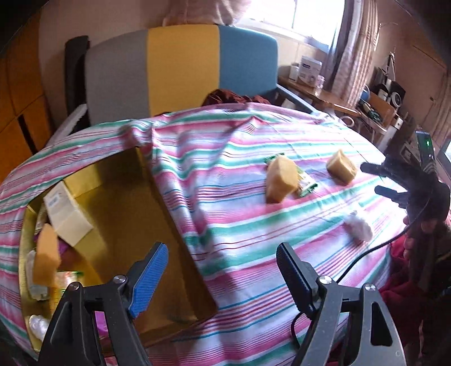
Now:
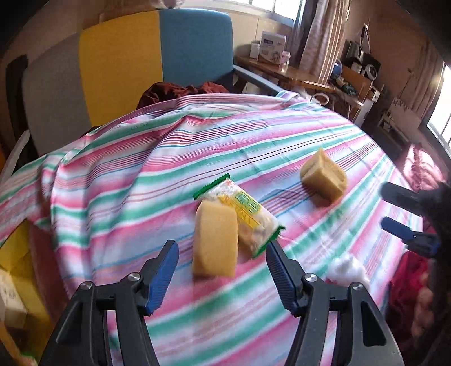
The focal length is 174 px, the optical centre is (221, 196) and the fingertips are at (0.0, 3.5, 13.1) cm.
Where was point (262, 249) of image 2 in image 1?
[305, 193]
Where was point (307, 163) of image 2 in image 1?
[331, 157]
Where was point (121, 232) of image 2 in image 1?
[219, 170]
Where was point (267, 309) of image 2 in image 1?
[309, 227]
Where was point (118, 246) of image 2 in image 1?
[217, 177]
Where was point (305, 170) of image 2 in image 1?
[329, 161]
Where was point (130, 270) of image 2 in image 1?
[225, 191]
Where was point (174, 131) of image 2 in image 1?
[246, 124]
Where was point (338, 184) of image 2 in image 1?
[351, 170]
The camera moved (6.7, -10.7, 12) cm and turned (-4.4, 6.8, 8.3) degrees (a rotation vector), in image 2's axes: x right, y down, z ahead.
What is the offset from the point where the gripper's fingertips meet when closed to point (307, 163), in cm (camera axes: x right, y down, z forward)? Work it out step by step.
In image 1: (331, 157)
Lens distortion: too large to triangulate
Depth ≈ 26.3 cm
Right of the camera ≈ 14.5 cm
Down from the camera ≈ -5.6 cm
Offset = (right, down, depth) - fingertips = (14.5, -5.6, 26.3) - (0.0, 3.5, 13.1) = (14.5, -9.1, 13.2) cm
Between the fingers? no
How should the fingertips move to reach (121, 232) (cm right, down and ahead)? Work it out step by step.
In image 1: (219, 170)
Lens distortion: too large to triangulate
Depth ≈ 17.3 cm
Right of the camera ≈ -11.6 cm
Down from the camera ≈ 4.1 cm
Offset = (right, down, depth) - fingertips = (-11.6, 4.1, 17.3) - (0.0, 3.5, 13.1) = (-11.6, 0.6, 4.2) cm
Between the fingers? no
